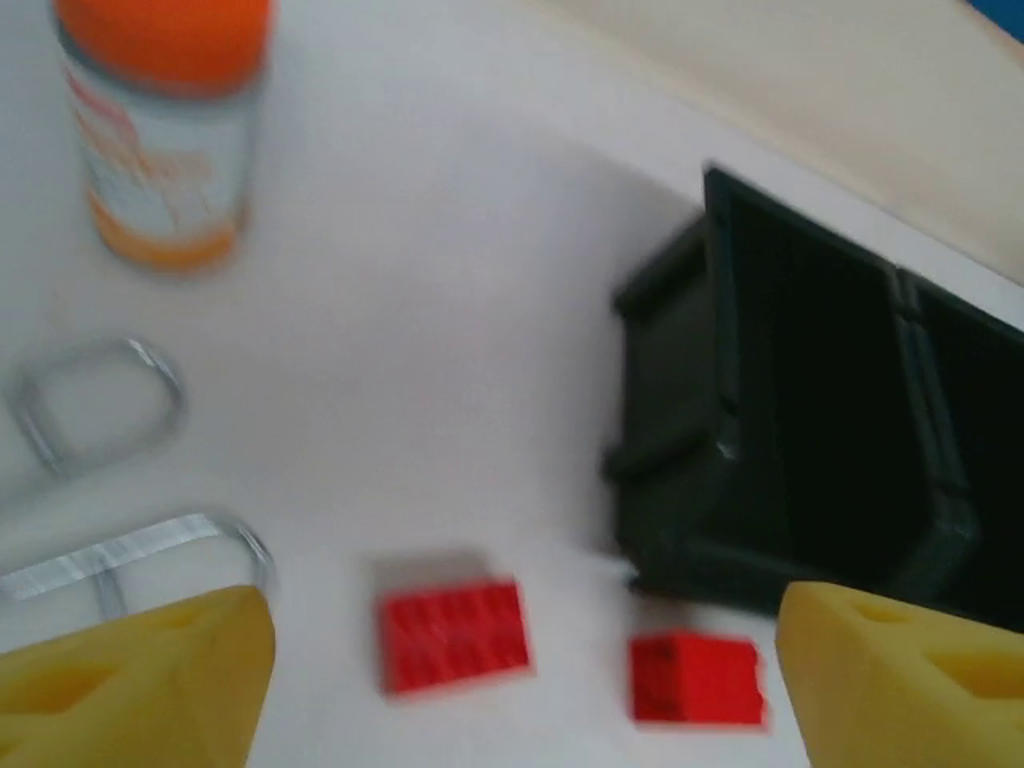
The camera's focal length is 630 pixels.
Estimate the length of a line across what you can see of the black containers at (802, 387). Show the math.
Real span ≈ 13.1 cm
Edges: (625, 398), (920, 380)
Span in the image = √((920 − 625)² + (398 − 380)²) = 296 px
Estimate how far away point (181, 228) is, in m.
0.21
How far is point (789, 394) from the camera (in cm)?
33.6
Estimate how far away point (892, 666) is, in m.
0.07
